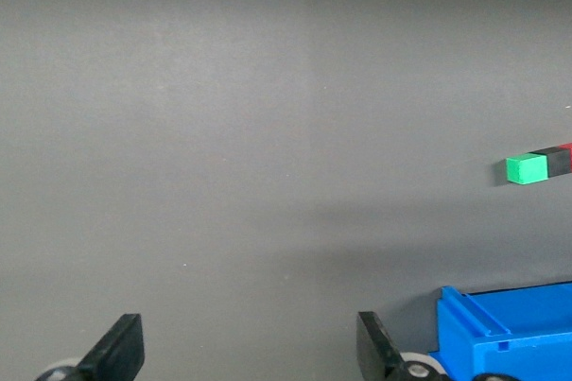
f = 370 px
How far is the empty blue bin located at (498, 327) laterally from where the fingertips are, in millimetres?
302 right
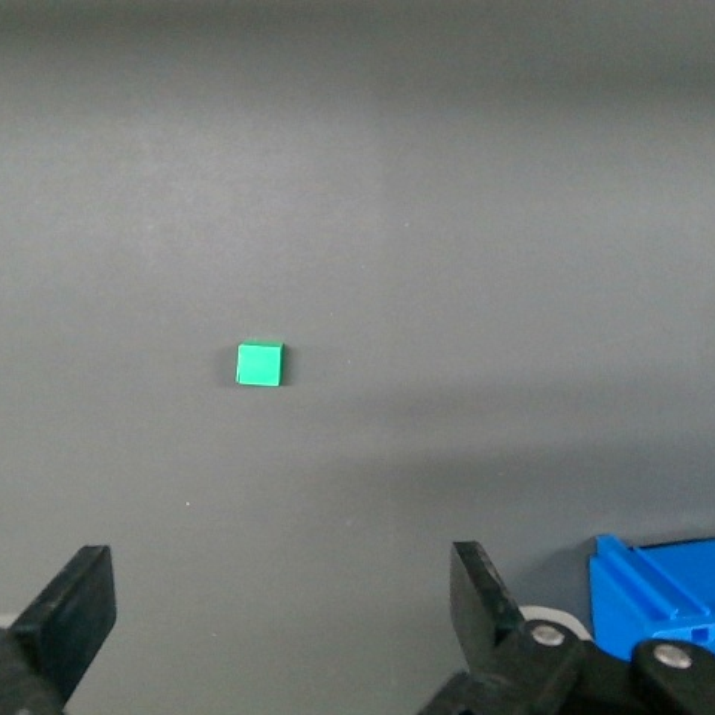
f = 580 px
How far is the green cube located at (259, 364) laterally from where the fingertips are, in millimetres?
46 left
